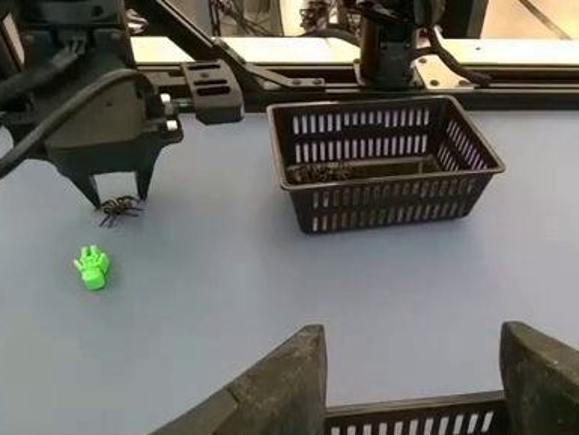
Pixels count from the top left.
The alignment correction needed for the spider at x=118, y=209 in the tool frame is 195 mm left and 30 mm down.
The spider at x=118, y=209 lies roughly 327 mm from the fingertips.
